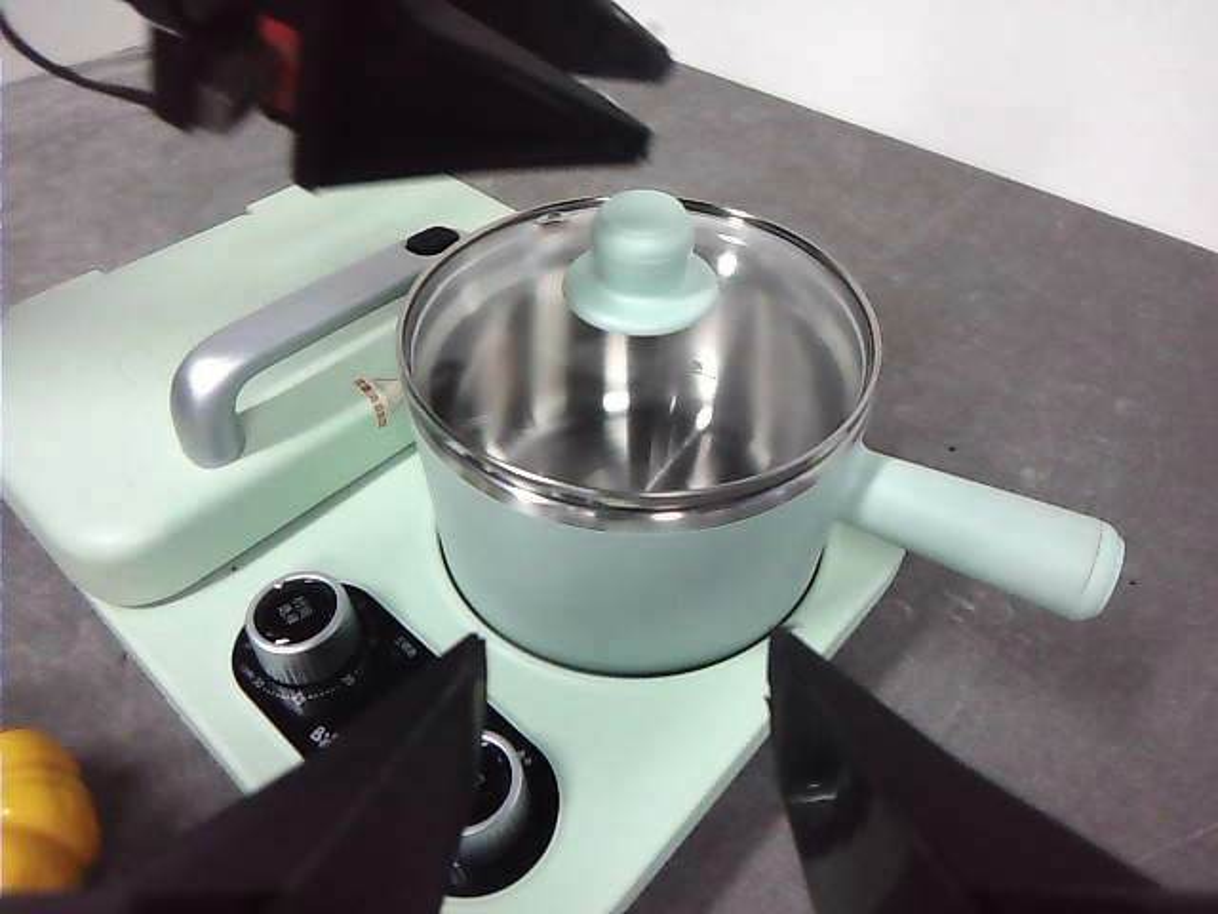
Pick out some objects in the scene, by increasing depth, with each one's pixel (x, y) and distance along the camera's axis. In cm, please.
light green electric cooker: [604, 324], 26.2 cm
light green pot: [617, 602], 26.2 cm
orange pumpkin: [50, 836], 26.9 cm

